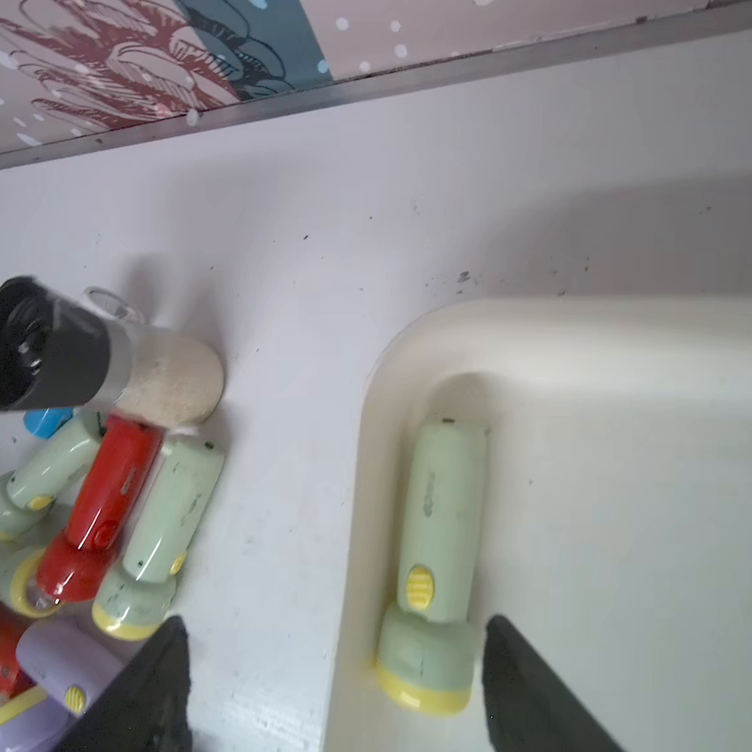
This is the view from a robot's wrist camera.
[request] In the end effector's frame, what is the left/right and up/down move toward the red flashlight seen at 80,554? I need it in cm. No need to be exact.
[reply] 18 centimetres left and 14 centimetres down
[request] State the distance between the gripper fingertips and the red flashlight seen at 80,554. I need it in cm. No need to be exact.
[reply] Roughly 28 centimetres
